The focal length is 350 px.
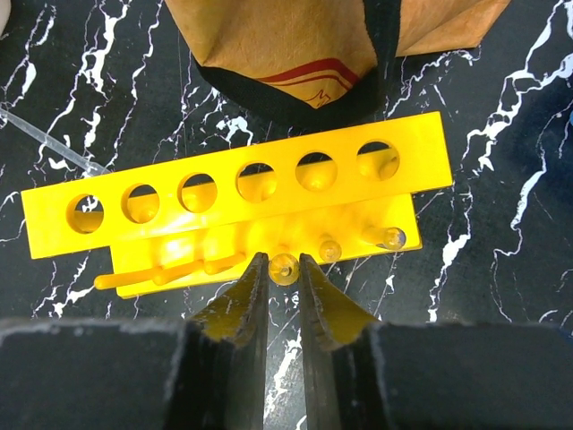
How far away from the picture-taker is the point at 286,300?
27.0 centimetres

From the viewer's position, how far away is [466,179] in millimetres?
263

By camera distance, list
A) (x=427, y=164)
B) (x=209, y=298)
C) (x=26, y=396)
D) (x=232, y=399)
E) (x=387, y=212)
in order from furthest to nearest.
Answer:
(x=209, y=298), (x=387, y=212), (x=427, y=164), (x=232, y=399), (x=26, y=396)

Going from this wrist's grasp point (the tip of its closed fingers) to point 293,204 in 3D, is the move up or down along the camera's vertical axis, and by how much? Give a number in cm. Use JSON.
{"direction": "up", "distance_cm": 2.7}

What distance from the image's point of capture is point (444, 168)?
0.175 m

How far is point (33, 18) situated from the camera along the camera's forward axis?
0.291m

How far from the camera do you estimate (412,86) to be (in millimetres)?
268

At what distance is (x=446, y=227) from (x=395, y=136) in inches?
4.65

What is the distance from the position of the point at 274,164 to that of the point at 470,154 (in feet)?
0.550

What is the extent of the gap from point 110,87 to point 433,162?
257 millimetres

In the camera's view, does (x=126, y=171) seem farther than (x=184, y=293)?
No

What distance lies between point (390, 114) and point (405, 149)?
0.104 metres

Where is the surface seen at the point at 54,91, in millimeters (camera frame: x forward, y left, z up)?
(288, 196, 105)

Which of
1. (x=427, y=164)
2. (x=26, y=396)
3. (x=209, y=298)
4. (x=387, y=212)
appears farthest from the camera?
(x=209, y=298)

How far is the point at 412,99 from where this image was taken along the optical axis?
26.8 cm

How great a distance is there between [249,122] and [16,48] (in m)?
0.208

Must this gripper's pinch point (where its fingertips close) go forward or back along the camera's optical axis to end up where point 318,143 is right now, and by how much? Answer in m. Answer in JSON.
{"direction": "forward", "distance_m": 0.031}

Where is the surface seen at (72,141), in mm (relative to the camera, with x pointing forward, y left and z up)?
(285, 179, 63)

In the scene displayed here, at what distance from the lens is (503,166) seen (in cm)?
26.2

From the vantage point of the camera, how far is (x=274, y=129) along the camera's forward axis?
0.274 m

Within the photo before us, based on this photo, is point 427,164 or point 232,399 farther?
point 427,164

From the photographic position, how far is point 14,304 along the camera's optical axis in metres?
0.285

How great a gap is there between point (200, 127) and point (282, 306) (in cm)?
15.5

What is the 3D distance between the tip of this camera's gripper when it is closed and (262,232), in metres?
0.111

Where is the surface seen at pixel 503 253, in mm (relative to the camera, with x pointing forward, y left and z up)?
(260, -160, -26)

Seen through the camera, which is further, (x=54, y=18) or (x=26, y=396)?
(x=54, y=18)

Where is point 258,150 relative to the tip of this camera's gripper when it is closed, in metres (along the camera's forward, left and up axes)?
(0.034, 0.015, 0.055)
